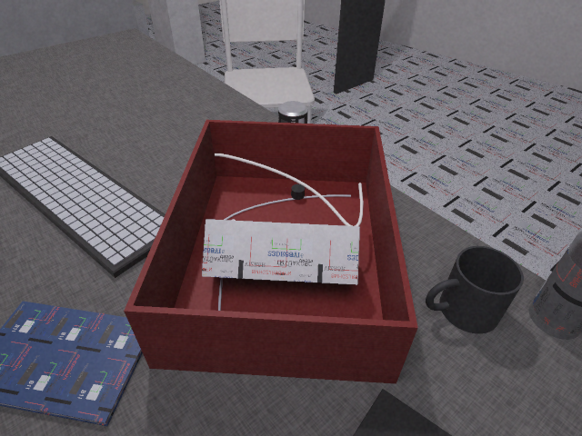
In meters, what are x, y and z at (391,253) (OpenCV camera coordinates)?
(0.127, 0.046, 0.521)

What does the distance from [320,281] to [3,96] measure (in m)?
0.993

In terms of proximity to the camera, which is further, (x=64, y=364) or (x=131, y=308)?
(x=64, y=364)

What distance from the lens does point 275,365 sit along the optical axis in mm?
480

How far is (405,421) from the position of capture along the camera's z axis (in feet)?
1.445

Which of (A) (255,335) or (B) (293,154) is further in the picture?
(B) (293,154)

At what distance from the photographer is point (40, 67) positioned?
1.171 m

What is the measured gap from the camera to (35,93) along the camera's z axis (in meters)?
1.052

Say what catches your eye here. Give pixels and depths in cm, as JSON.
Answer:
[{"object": "mug", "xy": [472, 300], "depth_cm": 50.9}, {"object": "keyboard", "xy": [84, 203], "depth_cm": 70.6}, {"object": "book", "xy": [65, 361], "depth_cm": 49.8}, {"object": "box", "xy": [281, 252], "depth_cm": 53.8}]

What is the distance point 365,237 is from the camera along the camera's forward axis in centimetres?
67.2

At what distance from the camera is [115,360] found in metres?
0.501

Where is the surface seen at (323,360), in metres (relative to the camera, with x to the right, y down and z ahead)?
(0.037, 0.161, 0.465)

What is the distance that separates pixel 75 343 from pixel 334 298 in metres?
0.342

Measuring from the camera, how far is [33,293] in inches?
23.03

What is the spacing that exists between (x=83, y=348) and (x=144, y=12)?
8.039ft

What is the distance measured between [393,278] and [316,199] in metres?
0.274

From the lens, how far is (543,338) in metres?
0.540

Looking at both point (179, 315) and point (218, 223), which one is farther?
point (218, 223)
